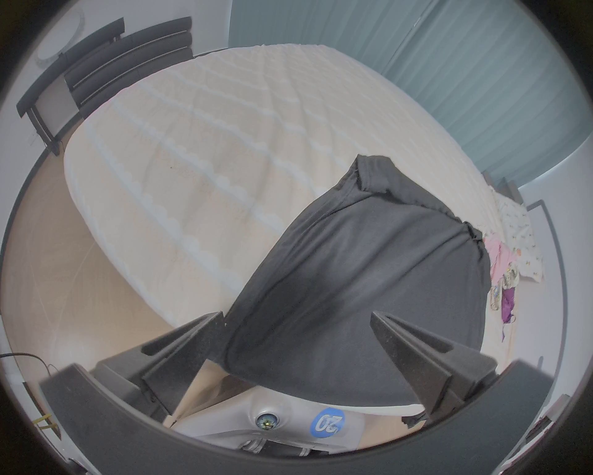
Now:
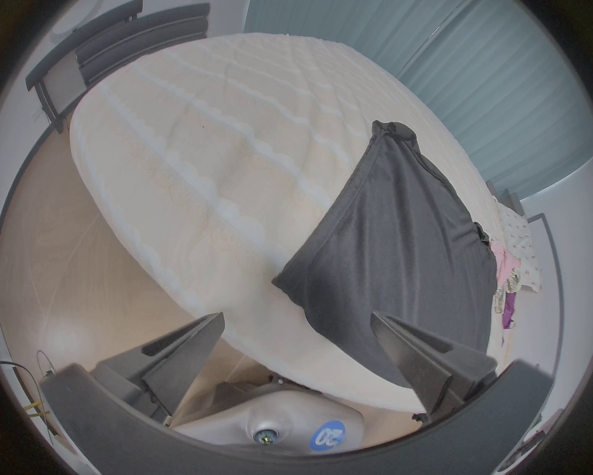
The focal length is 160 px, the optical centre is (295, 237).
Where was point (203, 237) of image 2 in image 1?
[174, 269]
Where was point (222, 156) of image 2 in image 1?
[186, 195]
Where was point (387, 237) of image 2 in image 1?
[345, 255]
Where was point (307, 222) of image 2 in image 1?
[259, 249]
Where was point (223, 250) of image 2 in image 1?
[189, 278]
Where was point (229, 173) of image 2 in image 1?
[191, 211]
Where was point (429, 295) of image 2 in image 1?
[399, 307]
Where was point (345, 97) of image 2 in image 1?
[313, 109]
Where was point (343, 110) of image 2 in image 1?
[308, 124]
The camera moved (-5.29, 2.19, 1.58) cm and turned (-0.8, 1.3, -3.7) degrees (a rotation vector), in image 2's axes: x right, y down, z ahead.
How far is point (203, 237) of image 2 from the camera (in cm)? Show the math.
In image 1: (174, 269)
Lens distortion: too large to triangulate
Depth by eye ≈ 11.7 cm
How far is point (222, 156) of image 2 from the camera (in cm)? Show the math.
In image 1: (186, 195)
Lens distortion: too large to triangulate
Depth by eye ≈ 13.8 cm
